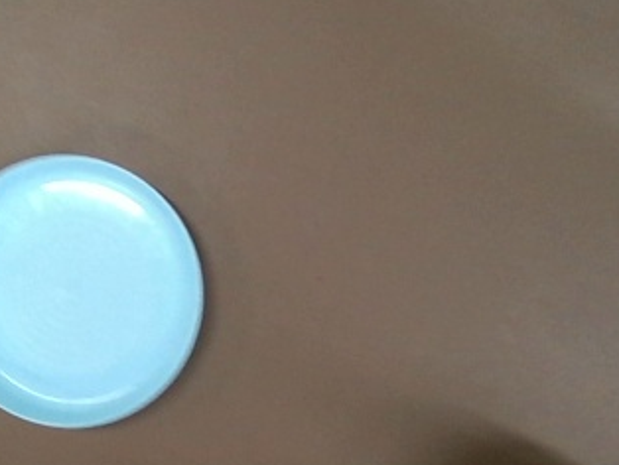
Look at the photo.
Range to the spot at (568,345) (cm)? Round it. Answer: The spot at (568,345) sits about 54 centimetres away.
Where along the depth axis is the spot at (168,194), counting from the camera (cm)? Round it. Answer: It's about 53 centimetres away.
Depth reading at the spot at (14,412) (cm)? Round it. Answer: About 50 centimetres.
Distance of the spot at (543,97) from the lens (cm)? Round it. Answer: Around 54 centimetres.
